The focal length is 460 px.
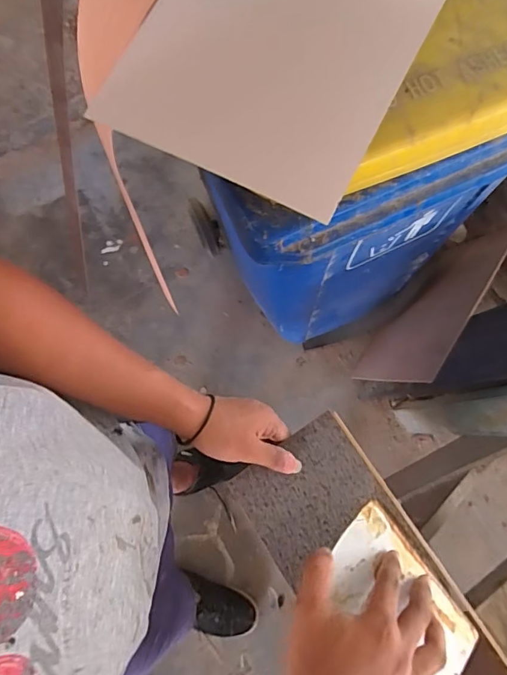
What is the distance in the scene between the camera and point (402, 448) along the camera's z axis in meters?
1.308

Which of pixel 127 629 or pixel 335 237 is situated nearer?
pixel 127 629

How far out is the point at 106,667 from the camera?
314 millimetres

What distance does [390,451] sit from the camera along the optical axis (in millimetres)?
1323

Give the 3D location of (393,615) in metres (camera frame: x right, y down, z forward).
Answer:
(0.110, 0.213, 0.374)

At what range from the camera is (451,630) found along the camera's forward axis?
433mm

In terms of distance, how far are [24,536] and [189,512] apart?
109.1 centimetres

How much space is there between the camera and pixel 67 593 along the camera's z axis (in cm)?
29.4

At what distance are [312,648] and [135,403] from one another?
0.236 metres

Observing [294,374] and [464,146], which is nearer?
[464,146]

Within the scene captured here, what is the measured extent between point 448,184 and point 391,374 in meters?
0.758

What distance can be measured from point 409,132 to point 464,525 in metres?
1.216

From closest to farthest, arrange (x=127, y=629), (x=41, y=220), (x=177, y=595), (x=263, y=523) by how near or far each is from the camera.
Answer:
(x=127, y=629) → (x=263, y=523) → (x=177, y=595) → (x=41, y=220)

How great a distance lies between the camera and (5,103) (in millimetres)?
1547

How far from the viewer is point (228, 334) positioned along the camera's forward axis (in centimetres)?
141.5

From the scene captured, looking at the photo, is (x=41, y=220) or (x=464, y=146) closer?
(x=464, y=146)

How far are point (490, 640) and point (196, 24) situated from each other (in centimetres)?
64.2

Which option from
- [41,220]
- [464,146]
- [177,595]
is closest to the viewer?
[464,146]

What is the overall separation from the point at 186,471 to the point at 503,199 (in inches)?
42.03

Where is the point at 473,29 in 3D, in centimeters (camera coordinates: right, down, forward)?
(19.9, -27.9, 37.4)

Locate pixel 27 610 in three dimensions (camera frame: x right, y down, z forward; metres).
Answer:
(-0.114, 0.138, 0.263)

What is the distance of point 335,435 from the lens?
498 mm

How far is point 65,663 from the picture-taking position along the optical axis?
0.282 m
